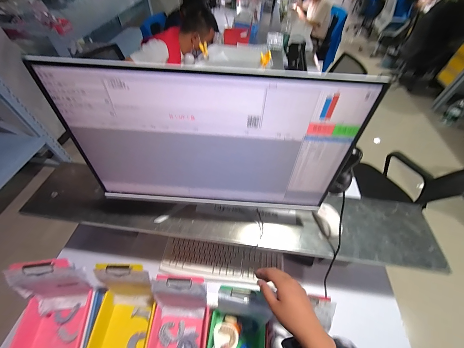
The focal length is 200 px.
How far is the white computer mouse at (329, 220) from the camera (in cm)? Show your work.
Opposite edges: (323, 202), (337, 236)
Actual span: about 10.5 cm
Span in pixels = sqrt((337 - 323)^2 + (236 - 202)^2) = 37 px
Distance = focal length * actual span / span in pixels = 200 * 10.5 / 37 = 56.8 cm
